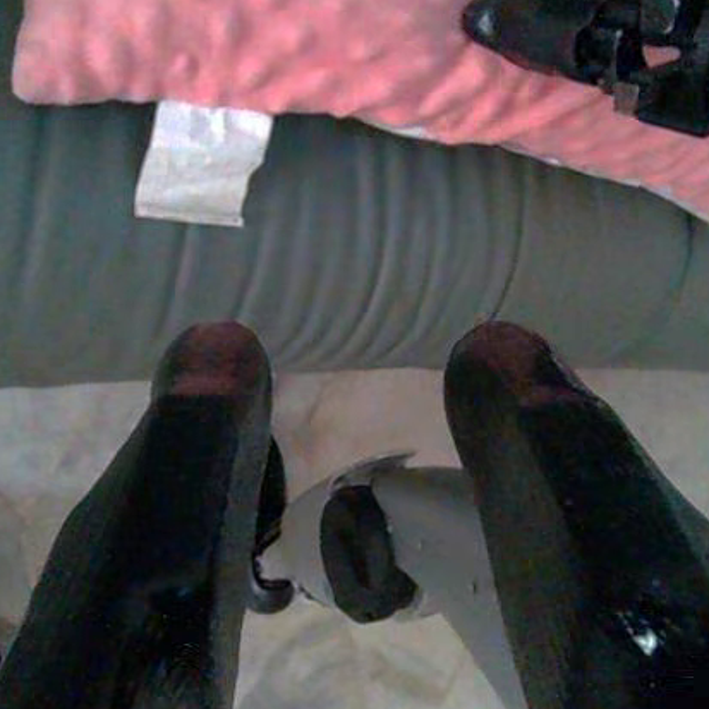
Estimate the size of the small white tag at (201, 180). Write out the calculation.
Physical span ≈ 4.5 cm
Opposite edges: (196, 222), (210, 109)
Span in pixels = √((210 - 196)² + (222 - 109)²) = 114 px
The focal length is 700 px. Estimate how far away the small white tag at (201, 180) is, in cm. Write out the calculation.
Distance = focal length · physical span / span in pixels = 700 · 4.5 / 114 = 27.6 cm
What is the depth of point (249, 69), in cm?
25.8
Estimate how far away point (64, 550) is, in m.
0.06
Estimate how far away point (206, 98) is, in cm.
26.6
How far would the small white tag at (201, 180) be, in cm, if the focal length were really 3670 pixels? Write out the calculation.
Distance = focal length · physical span / span in pixels = 3670 · 4.5 / 114 = 144.9 cm
